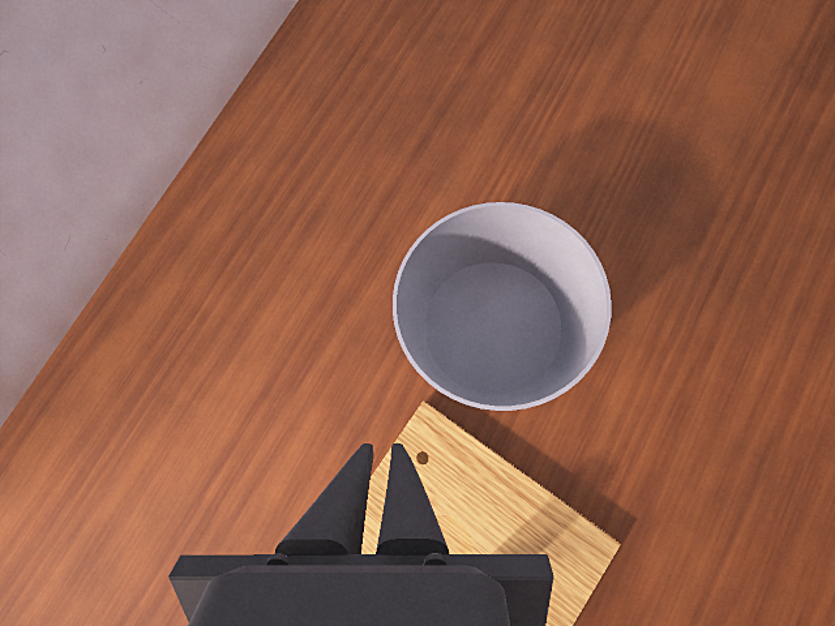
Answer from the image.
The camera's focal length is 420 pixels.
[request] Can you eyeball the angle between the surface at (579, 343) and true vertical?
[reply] Approximately 7°.
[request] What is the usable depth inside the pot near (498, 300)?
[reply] Approximately 9.3 cm.
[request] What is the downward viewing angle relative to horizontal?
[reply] Approximately 75°.
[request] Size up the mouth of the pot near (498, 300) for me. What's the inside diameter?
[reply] Approximately 14.7 cm.
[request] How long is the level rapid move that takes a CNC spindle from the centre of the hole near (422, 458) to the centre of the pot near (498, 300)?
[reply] Approximately 13.3 cm.
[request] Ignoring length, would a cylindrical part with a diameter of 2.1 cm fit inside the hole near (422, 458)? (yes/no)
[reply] No.
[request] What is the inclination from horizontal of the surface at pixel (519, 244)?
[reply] Approximately 81°.
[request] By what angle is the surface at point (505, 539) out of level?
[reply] Approximately 0°.
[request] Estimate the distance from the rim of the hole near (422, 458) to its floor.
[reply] Approximately 0.8 cm.
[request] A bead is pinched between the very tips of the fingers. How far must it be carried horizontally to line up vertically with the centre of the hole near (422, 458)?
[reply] Approximately 3.0 cm.
